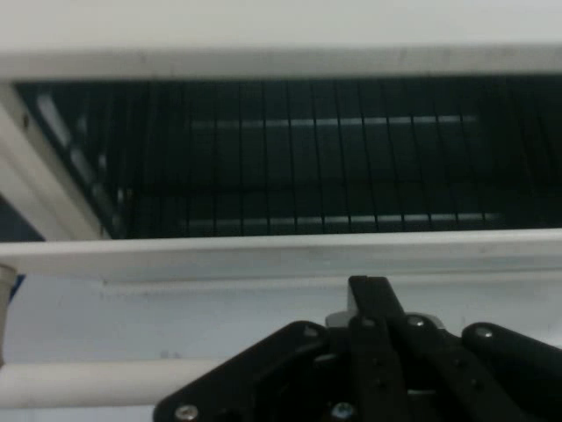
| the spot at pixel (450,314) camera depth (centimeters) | 43.4 |
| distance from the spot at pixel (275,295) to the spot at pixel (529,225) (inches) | 9.0 |
